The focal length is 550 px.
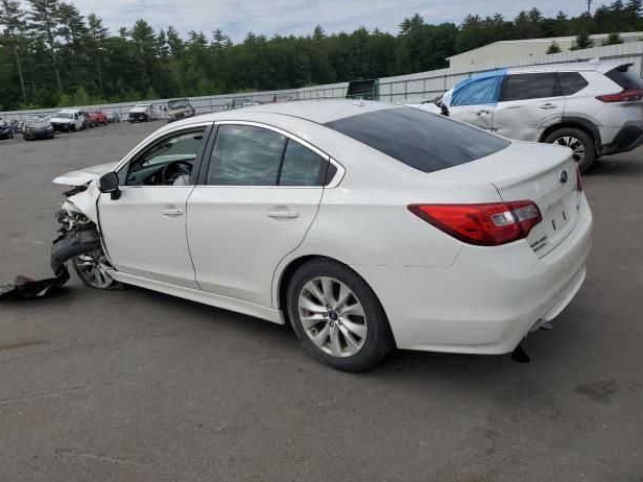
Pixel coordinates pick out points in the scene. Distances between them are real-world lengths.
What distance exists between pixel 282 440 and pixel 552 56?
24923 millimetres

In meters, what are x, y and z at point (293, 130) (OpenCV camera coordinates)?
(-0.17, -0.69, 3.46)

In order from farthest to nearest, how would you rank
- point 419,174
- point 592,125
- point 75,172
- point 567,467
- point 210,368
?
point 592,125 > point 75,172 > point 210,368 > point 419,174 > point 567,467

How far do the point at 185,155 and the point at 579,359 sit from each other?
132 inches

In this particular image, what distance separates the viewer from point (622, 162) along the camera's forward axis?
982 cm

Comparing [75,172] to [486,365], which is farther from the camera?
[75,172]

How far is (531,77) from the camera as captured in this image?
29.1 feet

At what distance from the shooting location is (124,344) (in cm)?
402

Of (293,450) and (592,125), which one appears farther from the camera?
(592,125)

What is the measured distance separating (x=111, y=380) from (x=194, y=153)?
1.71 meters

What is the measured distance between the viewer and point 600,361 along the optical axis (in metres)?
3.32

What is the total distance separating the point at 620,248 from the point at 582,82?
4.09 metres

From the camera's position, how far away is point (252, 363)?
3636 millimetres

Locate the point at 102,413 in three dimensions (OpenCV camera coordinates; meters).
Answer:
(-1.25, 0.98, 3.15)

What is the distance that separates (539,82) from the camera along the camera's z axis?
28.9 feet

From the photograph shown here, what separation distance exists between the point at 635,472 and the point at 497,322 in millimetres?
842

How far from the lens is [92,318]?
14.9 feet

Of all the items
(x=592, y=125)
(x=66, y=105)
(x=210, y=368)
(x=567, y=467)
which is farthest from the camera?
(x=66, y=105)

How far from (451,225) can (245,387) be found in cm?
158

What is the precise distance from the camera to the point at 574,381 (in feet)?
10.3

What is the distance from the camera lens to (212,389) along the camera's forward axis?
131 inches

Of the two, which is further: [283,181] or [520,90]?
[520,90]

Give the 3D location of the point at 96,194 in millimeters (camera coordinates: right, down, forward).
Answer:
(-1919, -397, 4706)
